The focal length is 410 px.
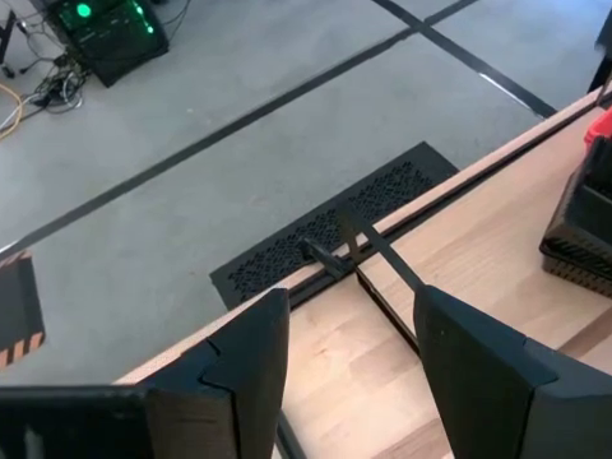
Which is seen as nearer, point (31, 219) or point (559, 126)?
point (559, 126)

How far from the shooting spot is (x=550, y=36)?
1955mm

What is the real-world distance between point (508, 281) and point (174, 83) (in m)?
2.275

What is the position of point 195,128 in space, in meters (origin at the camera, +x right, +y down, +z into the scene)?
(-0.553, -0.509, 2.084)

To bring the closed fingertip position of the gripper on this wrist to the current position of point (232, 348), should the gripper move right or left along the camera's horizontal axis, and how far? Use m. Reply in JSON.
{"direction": "left", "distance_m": 0.024}

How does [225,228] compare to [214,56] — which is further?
[214,56]

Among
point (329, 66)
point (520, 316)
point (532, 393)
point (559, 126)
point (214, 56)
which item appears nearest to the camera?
point (532, 393)

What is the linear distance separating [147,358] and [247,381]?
155.5cm

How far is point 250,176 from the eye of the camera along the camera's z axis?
1.833 metres

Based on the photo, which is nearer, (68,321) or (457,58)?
(68,321)

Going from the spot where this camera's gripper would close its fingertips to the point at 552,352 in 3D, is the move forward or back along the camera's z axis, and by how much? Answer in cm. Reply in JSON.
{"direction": "back", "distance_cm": 4.1}

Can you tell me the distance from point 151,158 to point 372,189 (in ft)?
4.687

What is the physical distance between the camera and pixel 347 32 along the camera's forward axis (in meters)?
2.280

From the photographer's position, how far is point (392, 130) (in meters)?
1.816

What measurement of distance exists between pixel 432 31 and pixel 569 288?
206.3cm

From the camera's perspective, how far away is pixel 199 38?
2516 millimetres

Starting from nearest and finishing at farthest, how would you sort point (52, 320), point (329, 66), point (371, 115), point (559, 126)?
point (559, 126), point (52, 320), point (371, 115), point (329, 66)

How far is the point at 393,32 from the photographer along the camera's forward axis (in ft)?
7.222

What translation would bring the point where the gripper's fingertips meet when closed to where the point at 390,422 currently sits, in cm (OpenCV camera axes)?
(7.9, 18.7, 32.7)

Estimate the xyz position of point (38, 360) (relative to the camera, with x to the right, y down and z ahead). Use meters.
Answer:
(-0.996, 0.488, 1.538)

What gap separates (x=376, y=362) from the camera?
473 millimetres

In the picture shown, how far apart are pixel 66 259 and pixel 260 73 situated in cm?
132.4

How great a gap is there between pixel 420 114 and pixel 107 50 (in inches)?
69.89

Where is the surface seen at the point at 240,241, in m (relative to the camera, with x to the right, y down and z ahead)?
(-0.261, 0.048, 1.653)

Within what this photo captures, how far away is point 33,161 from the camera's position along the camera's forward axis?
7.180 feet

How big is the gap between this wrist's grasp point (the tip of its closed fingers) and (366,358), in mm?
396

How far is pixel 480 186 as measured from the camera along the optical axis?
53.5 cm
